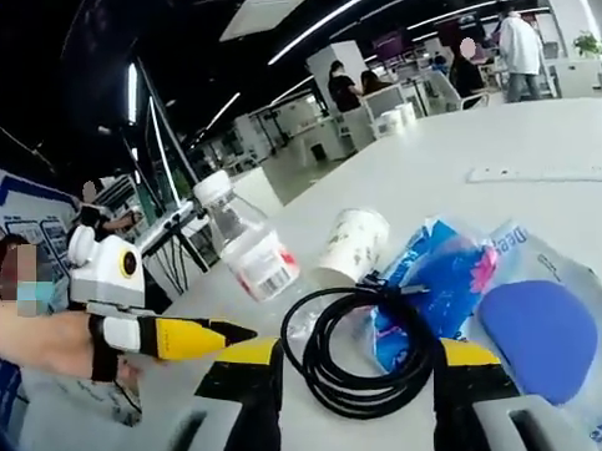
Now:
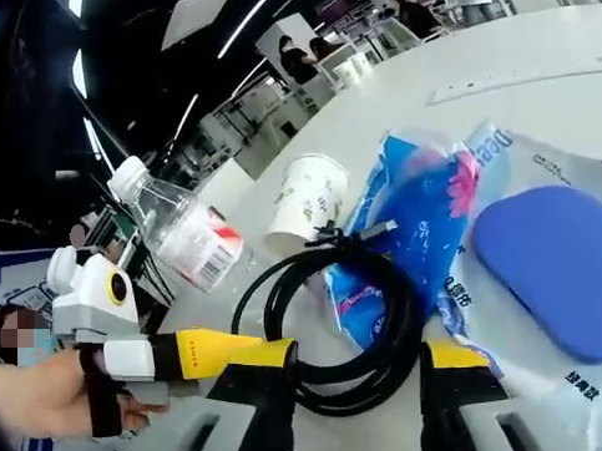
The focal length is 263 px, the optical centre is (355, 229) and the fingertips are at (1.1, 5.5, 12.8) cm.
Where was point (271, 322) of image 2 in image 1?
[321, 342]
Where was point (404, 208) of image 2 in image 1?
[435, 275]
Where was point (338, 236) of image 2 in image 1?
[383, 285]
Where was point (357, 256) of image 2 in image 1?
[395, 304]
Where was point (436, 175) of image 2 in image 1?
[465, 256]
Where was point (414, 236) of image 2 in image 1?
[439, 297]
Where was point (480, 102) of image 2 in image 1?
[509, 192]
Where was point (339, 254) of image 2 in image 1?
[381, 300]
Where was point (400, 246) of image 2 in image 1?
[428, 303]
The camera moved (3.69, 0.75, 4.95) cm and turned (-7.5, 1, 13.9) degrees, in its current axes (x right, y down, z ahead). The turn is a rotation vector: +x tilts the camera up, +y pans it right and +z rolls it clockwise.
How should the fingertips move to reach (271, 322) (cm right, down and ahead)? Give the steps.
In image 1: (321, 342)
Lens distortion: too large to triangulate
Depth ≈ 15.0 cm
Right of the camera ≈ -5.2 cm
Down from the camera ≈ 5.8 cm
From the fingertips = (right, down, depth) − fingertips = (-5.2, 5.8, 15.0) − (1.1, 5.5, 12.8) = (-6.3, 0.3, 2.2) cm
Between the fingers? no
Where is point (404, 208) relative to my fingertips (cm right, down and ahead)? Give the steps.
In image 1: (435, 275)
Lens distortion: too large to triangulate
Depth ≈ 15.4 cm
Right of the camera = (x − centre x) × depth / focal length = (404 − 355) × 15.4 / 263 = 2.9 cm
Down from the camera = (y − centre y) × depth / focal length = (208 − 229) × 15.4 / 263 = -1.2 cm
From the fingertips = (right, down, depth) − fingertips = (2.9, -1.2, 15.4) − (1.1, 5.5, 12.8) = (1.8, -6.7, 2.6) cm
Between the fingers? no
